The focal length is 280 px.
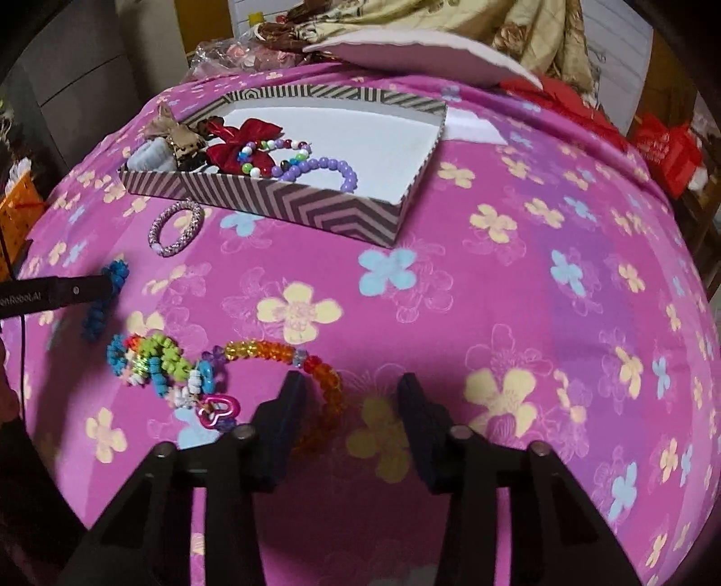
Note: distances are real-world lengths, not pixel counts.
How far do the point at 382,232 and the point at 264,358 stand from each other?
98 mm

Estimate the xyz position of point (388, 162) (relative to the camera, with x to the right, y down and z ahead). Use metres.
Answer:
(0.037, -0.132, 0.222)

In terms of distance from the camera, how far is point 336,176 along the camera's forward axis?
21.3 centimetres

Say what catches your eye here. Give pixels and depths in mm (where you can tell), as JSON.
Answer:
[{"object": "pink heart charm", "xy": [221, 408], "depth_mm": 124}, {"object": "white pillow", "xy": [419, 54]}, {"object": "orange crate", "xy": [18, 212]}]

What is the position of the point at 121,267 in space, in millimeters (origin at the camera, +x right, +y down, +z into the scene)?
(-188, -34, 170)

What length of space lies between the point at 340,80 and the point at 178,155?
1.130 ft

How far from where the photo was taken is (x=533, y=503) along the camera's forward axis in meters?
0.046

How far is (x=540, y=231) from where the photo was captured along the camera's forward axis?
18.3 cm

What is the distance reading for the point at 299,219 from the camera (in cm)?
17.8

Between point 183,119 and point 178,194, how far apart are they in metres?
0.181

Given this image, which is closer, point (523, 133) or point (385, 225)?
point (385, 225)

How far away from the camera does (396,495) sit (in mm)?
102

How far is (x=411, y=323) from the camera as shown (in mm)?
145

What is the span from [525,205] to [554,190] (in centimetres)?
7.5

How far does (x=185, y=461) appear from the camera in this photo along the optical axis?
65 mm

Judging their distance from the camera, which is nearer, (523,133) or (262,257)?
(262,257)

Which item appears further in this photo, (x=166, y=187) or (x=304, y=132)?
(x=304, y=132)

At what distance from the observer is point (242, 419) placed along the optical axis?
12.1 centimetres
